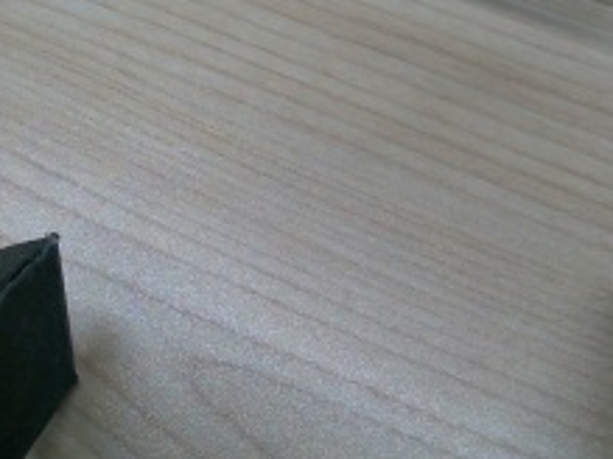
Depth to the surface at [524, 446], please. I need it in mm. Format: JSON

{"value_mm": 93}

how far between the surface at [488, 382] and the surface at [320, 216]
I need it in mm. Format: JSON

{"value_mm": 40}

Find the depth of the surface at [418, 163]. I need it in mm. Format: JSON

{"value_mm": 115}

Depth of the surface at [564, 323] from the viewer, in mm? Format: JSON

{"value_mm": 102}

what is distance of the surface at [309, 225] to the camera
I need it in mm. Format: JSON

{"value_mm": 109}

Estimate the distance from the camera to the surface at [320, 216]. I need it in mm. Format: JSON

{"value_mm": 109}

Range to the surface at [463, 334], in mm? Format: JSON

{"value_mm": 101}

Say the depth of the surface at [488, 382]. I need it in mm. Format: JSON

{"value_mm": 97}

